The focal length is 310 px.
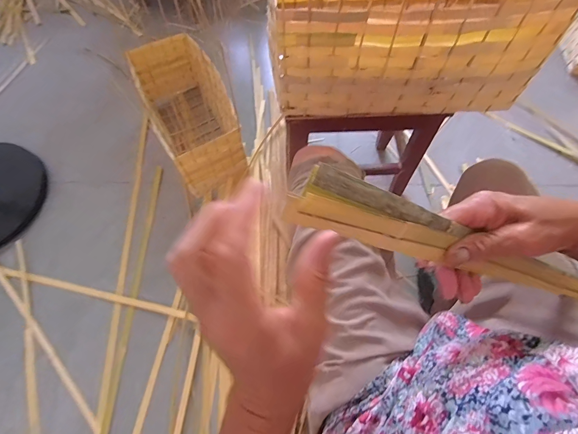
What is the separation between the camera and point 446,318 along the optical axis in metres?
0.392

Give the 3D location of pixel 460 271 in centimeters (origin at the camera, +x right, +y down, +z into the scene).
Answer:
(16.7, 5.4, 30.5)

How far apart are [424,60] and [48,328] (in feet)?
3.347

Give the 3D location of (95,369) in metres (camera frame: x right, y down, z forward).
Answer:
(-0.491, 0.386, 0.791)

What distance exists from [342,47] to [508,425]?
0.468 metres

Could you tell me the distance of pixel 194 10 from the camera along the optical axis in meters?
1.302

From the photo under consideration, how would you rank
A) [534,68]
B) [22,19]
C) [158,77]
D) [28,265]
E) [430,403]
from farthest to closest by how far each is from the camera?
[22,19] → [158,77] → [28,265] → [534,68] → [430,403]

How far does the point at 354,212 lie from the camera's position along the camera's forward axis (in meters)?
0.230

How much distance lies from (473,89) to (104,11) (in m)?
1.503

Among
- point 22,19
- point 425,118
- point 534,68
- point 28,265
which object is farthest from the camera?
point 22,19

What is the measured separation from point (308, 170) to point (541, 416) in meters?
0.329

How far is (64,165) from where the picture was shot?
1.026 m

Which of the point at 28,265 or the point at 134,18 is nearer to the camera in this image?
the point at 28,265

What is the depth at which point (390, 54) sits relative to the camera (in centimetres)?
46.2

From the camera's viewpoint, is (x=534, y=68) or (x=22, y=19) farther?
(x=22, y=19)

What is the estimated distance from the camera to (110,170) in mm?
1066

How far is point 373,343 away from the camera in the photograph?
0.346 m

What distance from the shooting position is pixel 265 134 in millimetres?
1020

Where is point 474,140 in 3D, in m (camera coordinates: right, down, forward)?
(0.611, -0.254, 1.030)

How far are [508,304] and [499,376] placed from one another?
16.8 cm

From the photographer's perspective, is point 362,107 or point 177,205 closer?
point 362,107

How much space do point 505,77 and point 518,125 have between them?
679mm

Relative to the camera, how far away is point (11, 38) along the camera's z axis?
4.019 feet
